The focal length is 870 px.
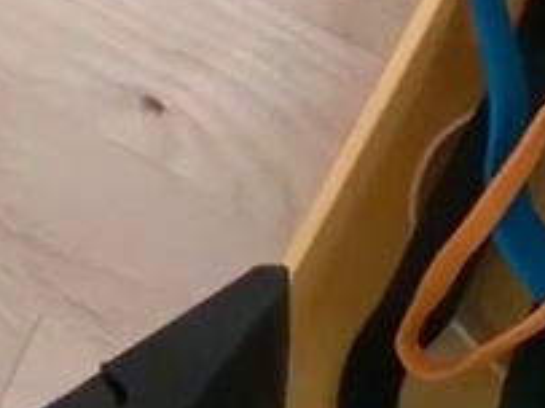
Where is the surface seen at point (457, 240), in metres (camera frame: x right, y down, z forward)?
(0.036, 0.007, 0.163)

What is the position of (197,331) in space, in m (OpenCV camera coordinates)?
(-0.007, 0.012, 0.086)

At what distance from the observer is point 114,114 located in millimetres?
207

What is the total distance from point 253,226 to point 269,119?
0.082 feet

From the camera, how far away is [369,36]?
192 millimetres

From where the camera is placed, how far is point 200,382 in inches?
2.94

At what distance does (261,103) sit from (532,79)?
0.208ft

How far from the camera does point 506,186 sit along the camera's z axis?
0.514 feet

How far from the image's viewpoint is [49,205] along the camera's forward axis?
0.214 m

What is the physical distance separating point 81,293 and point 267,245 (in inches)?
1.84

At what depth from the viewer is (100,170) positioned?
210 mm

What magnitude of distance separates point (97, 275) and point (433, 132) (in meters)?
0.087

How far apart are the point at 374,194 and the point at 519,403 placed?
53mm

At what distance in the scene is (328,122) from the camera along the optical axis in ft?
0.646

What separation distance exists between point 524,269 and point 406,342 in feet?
0.097

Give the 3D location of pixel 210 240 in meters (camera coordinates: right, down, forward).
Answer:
(-0.014, 0.008, 0.206)

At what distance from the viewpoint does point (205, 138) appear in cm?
20.3

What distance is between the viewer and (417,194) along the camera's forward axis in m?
0.186
